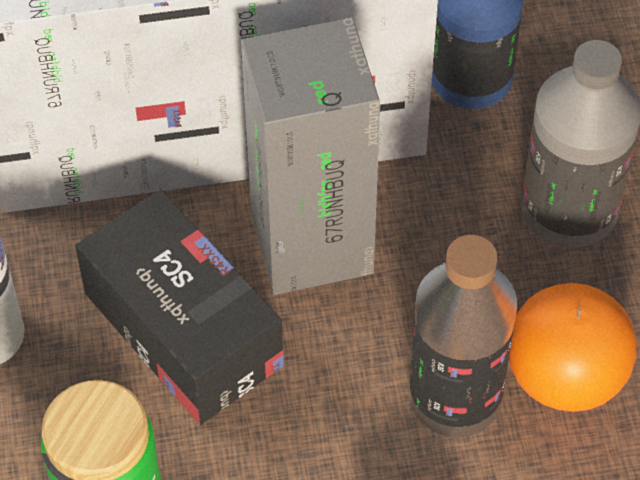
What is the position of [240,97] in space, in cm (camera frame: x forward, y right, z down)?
(132.5, -5.4, -9.6)

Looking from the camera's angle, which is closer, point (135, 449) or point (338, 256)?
point (135, 449)

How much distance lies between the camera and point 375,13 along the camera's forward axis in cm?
127.3

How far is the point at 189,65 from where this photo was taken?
4.223ft

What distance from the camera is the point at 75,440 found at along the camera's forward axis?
115.5cm

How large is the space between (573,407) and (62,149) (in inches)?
15.19

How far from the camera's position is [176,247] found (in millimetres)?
1302

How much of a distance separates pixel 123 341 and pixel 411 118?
0.254 m

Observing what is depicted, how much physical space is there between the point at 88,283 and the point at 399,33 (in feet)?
0.884

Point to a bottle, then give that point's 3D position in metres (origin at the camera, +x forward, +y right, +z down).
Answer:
(581, 149), at (1.278, 0.170, -0.059)

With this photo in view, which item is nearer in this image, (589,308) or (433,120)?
(589,308)

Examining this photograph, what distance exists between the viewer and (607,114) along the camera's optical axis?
1268 millimetres

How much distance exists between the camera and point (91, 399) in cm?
117.0

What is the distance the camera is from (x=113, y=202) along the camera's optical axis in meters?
1.399

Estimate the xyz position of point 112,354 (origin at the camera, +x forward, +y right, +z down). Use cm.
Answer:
(133.3, -14.1, 7.8)

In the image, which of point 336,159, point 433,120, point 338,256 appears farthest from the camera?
point 433,120

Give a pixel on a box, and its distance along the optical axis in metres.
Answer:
(312,153), 1.225 metres

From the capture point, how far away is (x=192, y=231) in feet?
4.294

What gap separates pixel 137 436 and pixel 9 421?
18.0 cm
